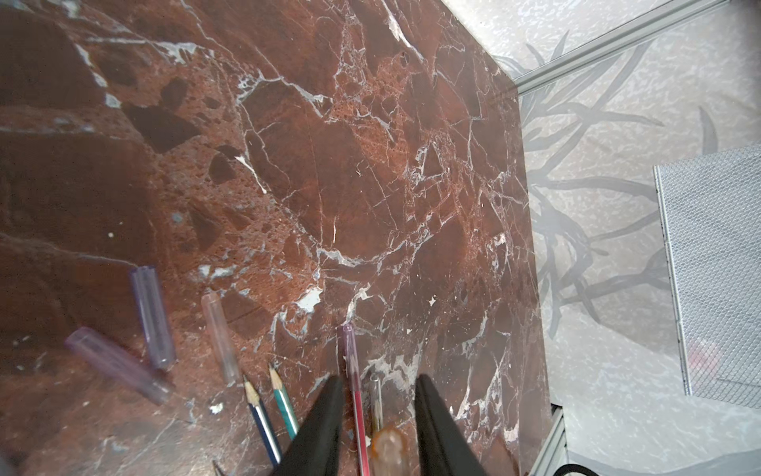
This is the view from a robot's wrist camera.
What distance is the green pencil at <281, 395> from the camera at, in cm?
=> 17.0
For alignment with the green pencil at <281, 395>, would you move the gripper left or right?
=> left
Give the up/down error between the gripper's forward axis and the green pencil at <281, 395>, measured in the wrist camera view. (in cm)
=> 7.3 down
